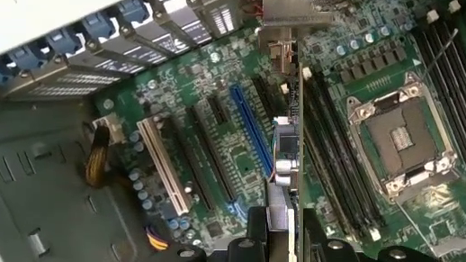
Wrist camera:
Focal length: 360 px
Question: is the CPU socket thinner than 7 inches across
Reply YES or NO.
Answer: YES

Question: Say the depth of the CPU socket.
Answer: 12.0 inches

